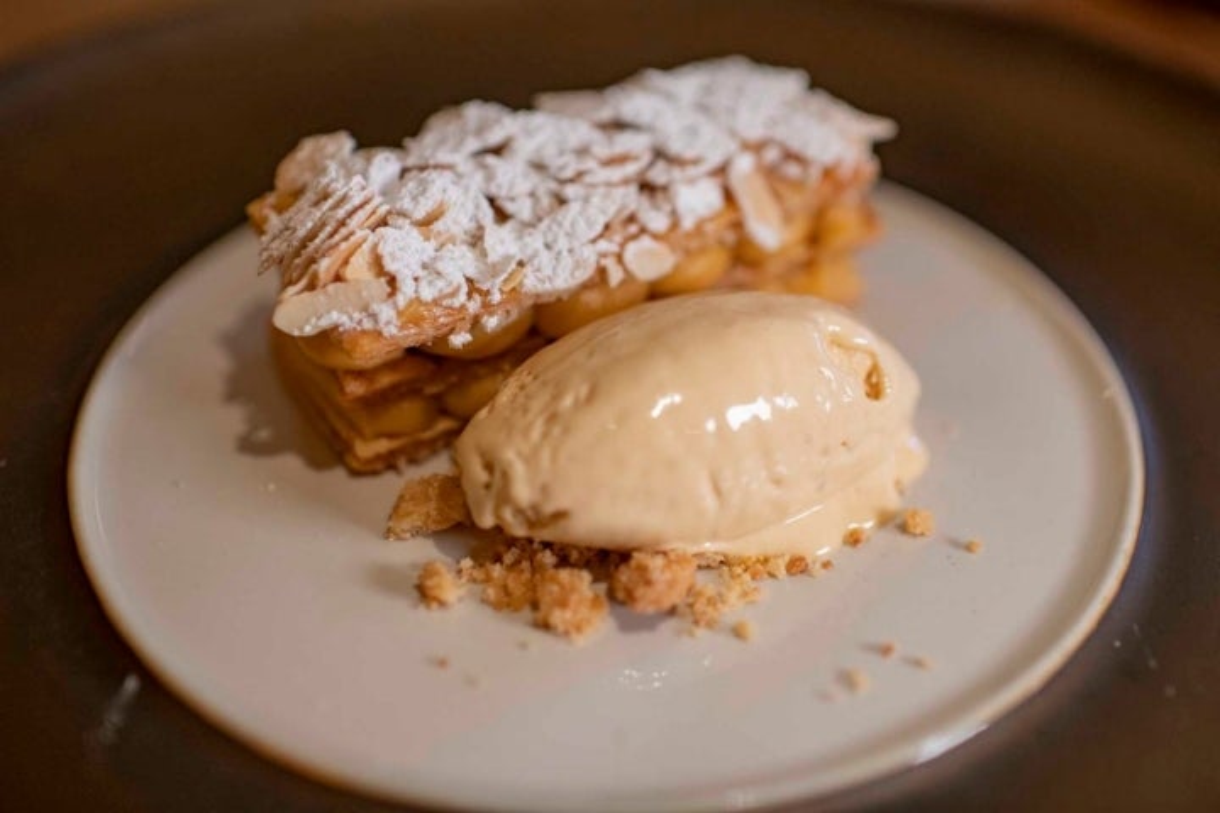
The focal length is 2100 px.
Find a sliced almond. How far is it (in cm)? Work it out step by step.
Pixel: (327, 305)
Endpoints: (273, 322), (388, 285)
Size in the image = √((388 - 273)² + (322 - 285)²) = 121 px
Actual size ≈ 1.8 cm
Depth = focal length × actual size / size in the image = 2100 × 1.8 / 121 = 31.2 cm
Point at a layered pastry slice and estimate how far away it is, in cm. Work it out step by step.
Pixel: (544, 236)
Endpoints: (275, 322), (890, 124)
Size in the image = √((890 - 275)² + (322 - 124)²) = 646 px
Actual size ≈ 10.6 cm
Depth = focal length × actual size / size in the image = 2100 × 10.6 / 646 = 34.5 cm
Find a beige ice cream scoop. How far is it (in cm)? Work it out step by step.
Pixel: (698, 429)
Endpoints: (454, 453), (912, 409)
Size in the image = √((912 - 454)² + (453 - 409)²) = 460 px
Actual size ≈ 7.0 cm
Depth = focal length × actual size / size in the image = 2100 × 7.0 / 460 = 32.0 cm
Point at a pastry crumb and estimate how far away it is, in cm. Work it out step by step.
Pixel: (653, 581)
Endpoints: (610, 590), (693, 571)
Size in the image = √((693 - 610)² + (590 - 571)²) = 85 px
Actual size ≈ 1.2 cm
Depth = focal length × actual size / size in the image = 2100 × 1.2 / 85 = 29.6 cm
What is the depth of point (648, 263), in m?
0.34
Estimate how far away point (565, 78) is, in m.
0.44
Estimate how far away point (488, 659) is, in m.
0.30
